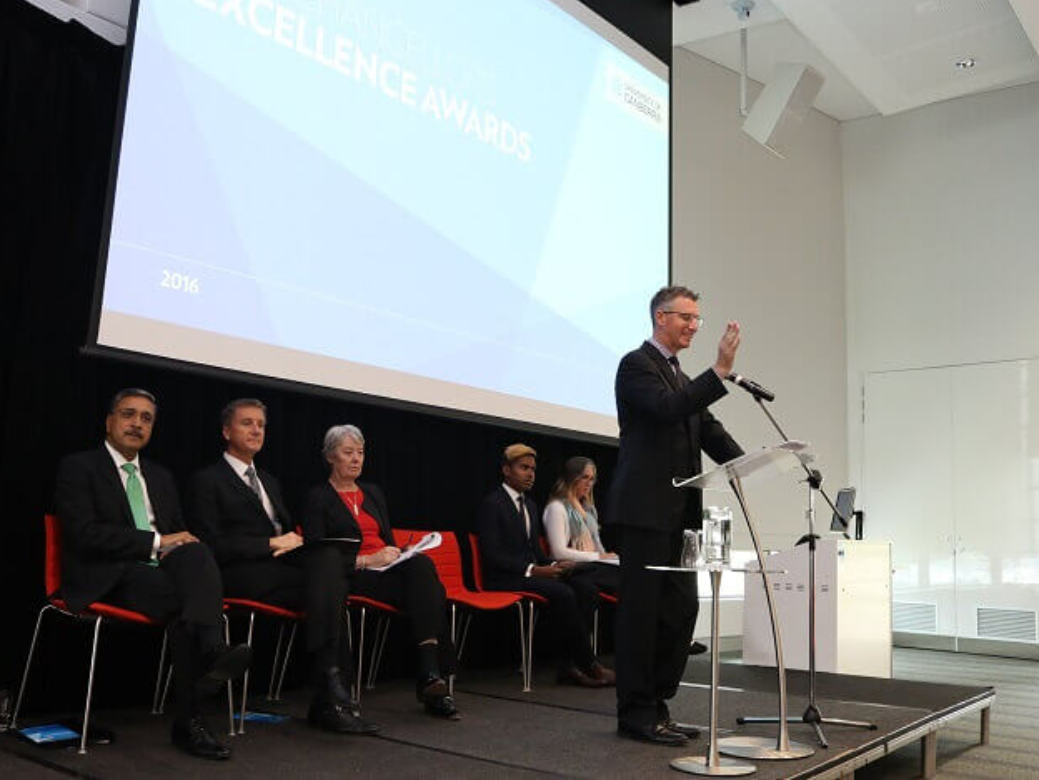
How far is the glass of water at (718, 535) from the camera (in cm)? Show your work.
Edges: (717, 506), (715, 564)
Physical size ~ 15.2 cm
Size in pixels = sqrt((717 - 715)**2 + (564 - 506)**2) = 58 px
Focal length ~ 1110 px
Depth = focal length * physical size / size in pixels = 1110 * 15.2 / 58 = 290.9 cm
